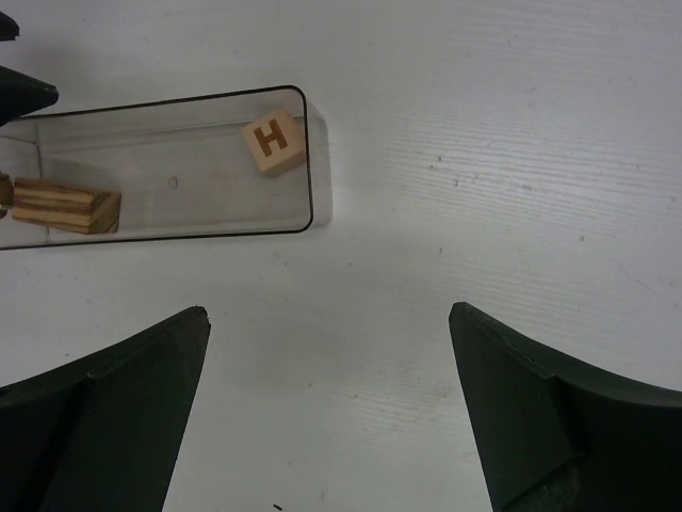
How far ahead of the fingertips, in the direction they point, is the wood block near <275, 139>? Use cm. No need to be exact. 14 cm.
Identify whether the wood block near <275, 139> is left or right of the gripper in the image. Left, no doubt.
